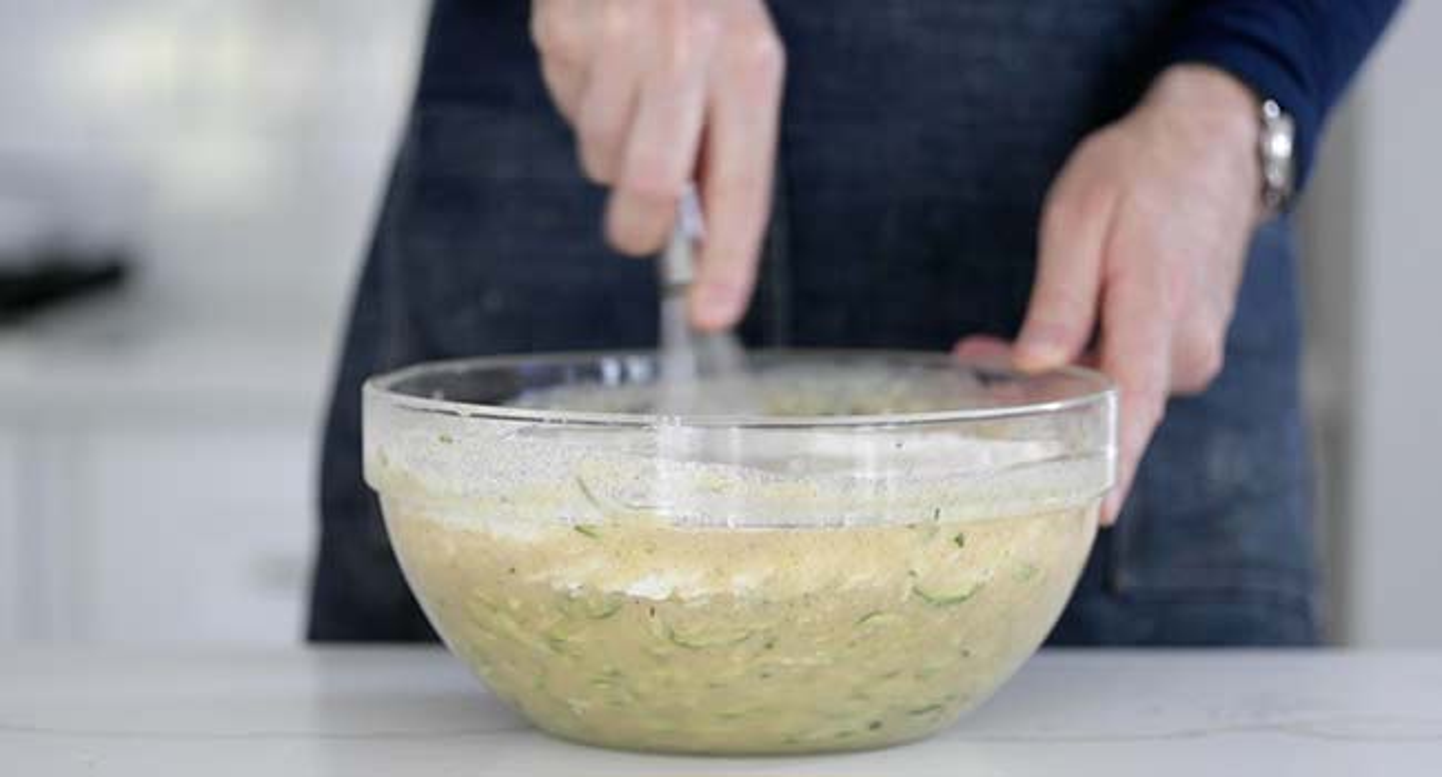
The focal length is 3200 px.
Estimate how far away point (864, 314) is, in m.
1.411
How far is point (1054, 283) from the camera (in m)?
1.167
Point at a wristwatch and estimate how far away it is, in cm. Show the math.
Location: (1276, 156)
Endpoints: (1274, 101), (1278, 212)
Apparent size = √((1278 − 1274)² + (212 − 101)²) = 111 px
Real size ≈ 4.4 cm
Depth = focal length × real size / apparent size = 3200 × 4.4 / 111 = 126.8 cm
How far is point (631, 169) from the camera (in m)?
1.177
